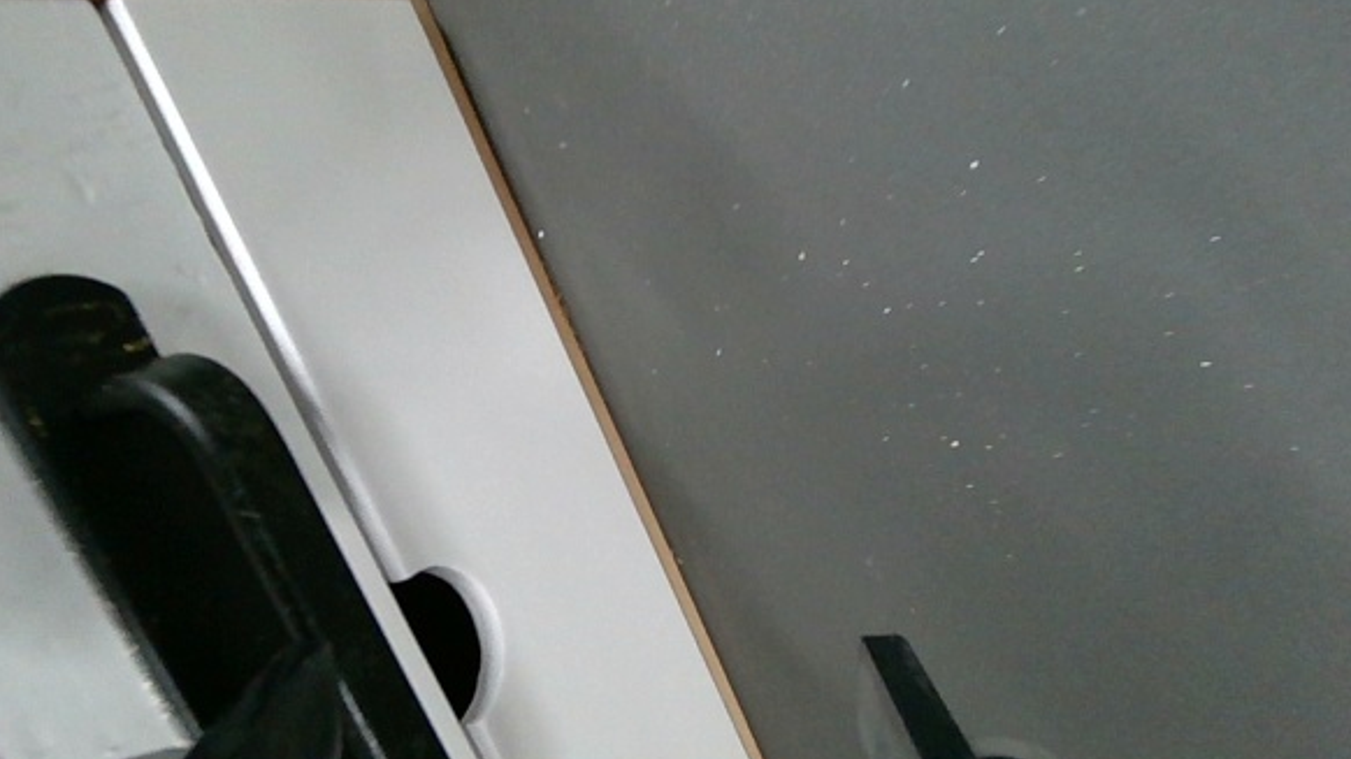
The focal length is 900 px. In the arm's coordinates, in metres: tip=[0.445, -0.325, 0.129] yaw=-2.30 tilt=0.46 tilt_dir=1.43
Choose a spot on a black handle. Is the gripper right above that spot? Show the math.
Black handle: at (189, 535)
Spot straight below the gripper: (790, 416)
Offset right in the image: about -0.065 m
Offset up in the image: about 0.034 m, ignoring height (the point only appears below the landing spot because of the viewpoint)
Image right, in the arm's axes = (cos(yaw), sin(yaw)) = (cos(-2.30), sin(-2.30)) = (-0.666, -0.746)
Image up, in the arm's axes = (-sin(yaw), cos(yaw)) = (0.746, -0.666)
Move = offset right * image right + offset up * image up = -0.065 * (-0.666, -0.746) + 0.034 * (0.746, -0.666) = (0.069, 0.026) m
Goal = tip + move = (0.445, -0.325) + (0.069, 0.026) = (0.514, -0.299) m
Length of the move = sqrt(0.069^2 + 0.026^2) = 0.074 m
Lined up (within 0.02 m)? 0.074 >= 0.02, so no
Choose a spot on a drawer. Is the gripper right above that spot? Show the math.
Drawer: at (467, 490)
Spot straight below the gripper: (790, 416)
Offset right in the image: about -0.063 m
Offset up in the image: about 0.006 m, ignoring height (the point only appears below the landing spot because of the viewpoint)
Image right, in the arm's axes = (cos(yaw), sin(yaw)) = (cos(-2.30), sin(-2.30)) = (-0.666, -0.746)
Image up, in the arm's axes = (-sin(yaw), cos(yaw)) = (0.746, -0.666)
Move = offset right * image right + offset up * image up = -0.063 * (-0.666, -0.746) + 0.006 * (0.746, -0.666) = (0.046, 0.043) m
Goal = tip + move = (0.445, -0.325) + (0.046, 0.043) = (0.491, -0.282) m
Length of the move = sqrt(0.046^2 + 0.043^2) = 0.063 m
Lined up (within 0.02 m)? 0.063 >= 0.02, so no
